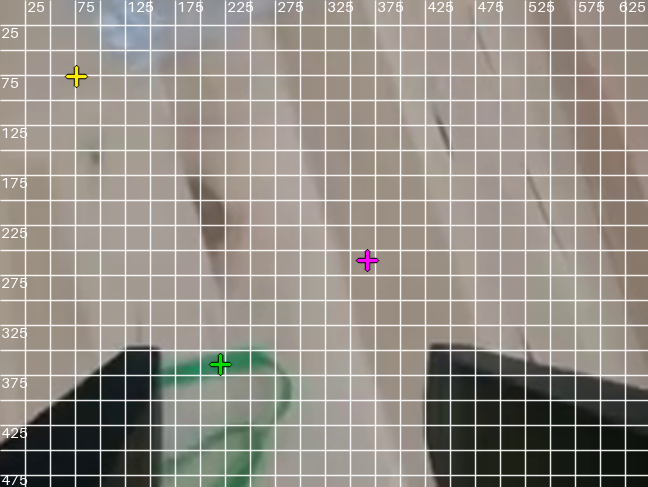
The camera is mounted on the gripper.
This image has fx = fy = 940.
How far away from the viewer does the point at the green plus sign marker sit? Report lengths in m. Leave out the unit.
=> 0.297
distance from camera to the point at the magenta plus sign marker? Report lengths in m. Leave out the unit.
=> 0.326
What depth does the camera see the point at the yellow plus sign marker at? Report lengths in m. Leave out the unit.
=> 0.311
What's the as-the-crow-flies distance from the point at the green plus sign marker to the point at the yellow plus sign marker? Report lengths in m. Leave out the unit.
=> 0.110
